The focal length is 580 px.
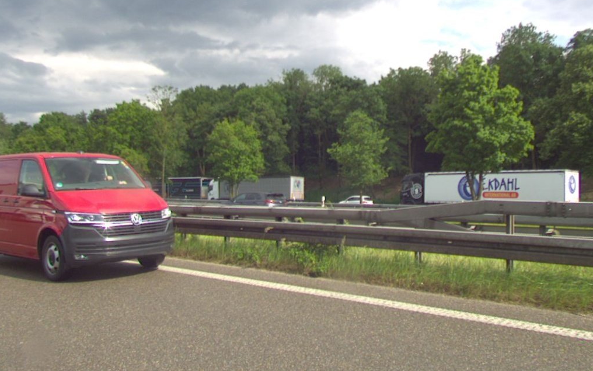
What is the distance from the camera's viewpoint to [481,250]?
24.2 feet

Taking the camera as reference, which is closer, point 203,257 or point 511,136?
point 203,257

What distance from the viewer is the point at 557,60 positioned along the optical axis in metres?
66.2

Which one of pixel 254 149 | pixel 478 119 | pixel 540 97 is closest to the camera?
pixel 478 119

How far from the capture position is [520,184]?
164 ft

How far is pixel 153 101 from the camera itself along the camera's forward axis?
6329 cm

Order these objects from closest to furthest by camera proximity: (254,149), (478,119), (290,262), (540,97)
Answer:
(290,262) → (478,119) → (254,149) → (540,97)

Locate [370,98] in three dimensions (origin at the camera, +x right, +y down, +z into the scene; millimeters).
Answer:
(9366, -10825, 74522)

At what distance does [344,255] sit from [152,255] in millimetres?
2930

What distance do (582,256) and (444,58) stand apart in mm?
71644

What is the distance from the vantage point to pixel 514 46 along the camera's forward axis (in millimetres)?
67493

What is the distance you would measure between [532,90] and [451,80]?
32.0 metres

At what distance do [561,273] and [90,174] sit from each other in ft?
24.7

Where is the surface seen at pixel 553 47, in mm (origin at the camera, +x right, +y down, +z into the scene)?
(29077, -15244, 66227)

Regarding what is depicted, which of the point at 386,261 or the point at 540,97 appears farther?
the point at 540,97

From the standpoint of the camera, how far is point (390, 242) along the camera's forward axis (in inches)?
323

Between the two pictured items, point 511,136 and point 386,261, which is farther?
point 511,136

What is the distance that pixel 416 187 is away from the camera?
58143mm

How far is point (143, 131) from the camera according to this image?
65738 millimetres

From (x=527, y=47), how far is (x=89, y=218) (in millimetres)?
67887

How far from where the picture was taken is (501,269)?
7566 millimetres

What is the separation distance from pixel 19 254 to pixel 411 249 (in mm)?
6037

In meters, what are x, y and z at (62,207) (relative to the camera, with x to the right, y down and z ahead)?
(-3.36, 0.31, 8.31)
